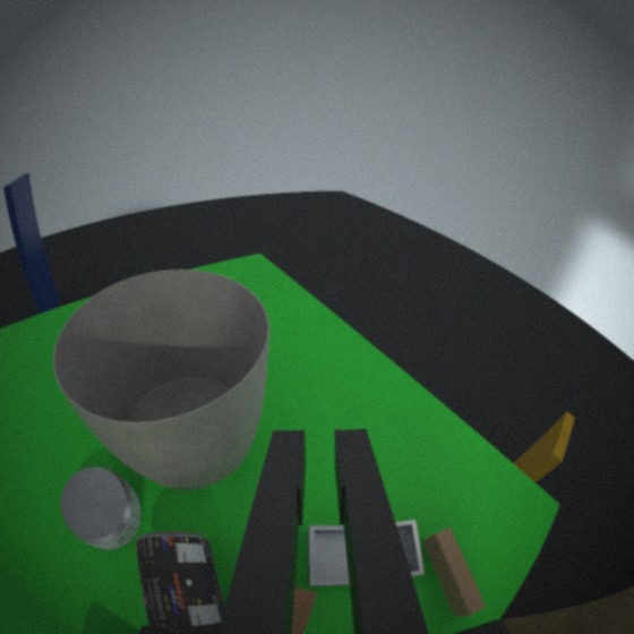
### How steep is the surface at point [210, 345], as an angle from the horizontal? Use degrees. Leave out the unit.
82

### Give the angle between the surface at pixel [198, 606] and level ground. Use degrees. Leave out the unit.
33

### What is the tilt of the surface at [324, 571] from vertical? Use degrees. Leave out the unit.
90

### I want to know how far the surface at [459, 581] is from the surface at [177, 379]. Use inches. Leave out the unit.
16

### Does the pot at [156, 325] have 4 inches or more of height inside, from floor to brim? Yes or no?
Yes

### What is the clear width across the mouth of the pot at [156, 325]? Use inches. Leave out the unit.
7

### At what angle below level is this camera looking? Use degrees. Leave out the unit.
36

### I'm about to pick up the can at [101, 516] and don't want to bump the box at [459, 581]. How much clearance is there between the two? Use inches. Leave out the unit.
11

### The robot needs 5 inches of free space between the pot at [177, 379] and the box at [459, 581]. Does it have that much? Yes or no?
Yes

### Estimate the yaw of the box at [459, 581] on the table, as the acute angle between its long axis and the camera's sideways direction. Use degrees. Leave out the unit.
76

